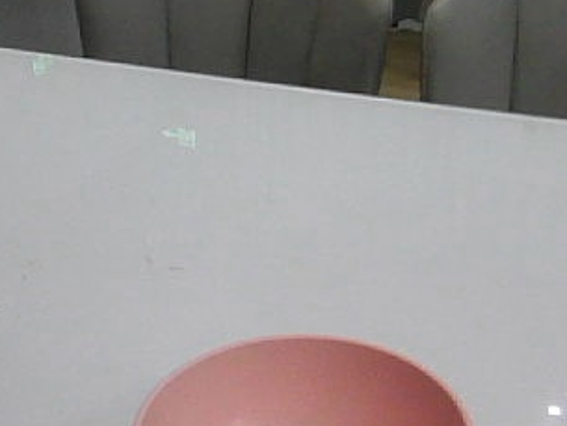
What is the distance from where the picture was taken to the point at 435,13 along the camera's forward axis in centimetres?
123.0

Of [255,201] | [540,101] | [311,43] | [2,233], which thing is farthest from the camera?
[311,43]

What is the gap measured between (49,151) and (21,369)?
1.028 feet

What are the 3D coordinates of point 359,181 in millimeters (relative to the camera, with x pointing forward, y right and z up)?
(727, 61, 25)

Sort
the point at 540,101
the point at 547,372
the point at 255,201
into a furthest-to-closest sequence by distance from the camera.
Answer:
1. the point at 540,101
2. the point at 255,201
3. the point at 547,372

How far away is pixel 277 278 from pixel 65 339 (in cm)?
14.0

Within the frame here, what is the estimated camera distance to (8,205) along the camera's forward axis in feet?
2.22

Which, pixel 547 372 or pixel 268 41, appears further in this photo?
pixel 268 41

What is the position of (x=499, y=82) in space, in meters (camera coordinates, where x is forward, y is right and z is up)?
(1.275, 0.300, 0.181)

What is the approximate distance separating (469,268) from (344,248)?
3.39 inches

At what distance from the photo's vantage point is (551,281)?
586 mm

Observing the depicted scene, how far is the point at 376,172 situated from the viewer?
29.42 inches

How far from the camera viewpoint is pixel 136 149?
2.550 ft

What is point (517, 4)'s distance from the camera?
1.27 meters

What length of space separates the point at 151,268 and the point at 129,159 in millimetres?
190

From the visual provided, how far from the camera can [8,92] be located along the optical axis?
0.90 m

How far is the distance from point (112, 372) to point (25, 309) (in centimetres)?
8.7

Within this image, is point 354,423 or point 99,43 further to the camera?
point 99,43

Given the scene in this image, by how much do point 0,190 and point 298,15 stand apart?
79.8 centimetres

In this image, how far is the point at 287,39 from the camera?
4.684ft

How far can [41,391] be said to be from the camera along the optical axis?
473 mm

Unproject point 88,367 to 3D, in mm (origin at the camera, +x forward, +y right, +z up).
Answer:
(493, -104, -83)

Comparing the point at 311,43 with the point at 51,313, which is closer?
the point at 51,313
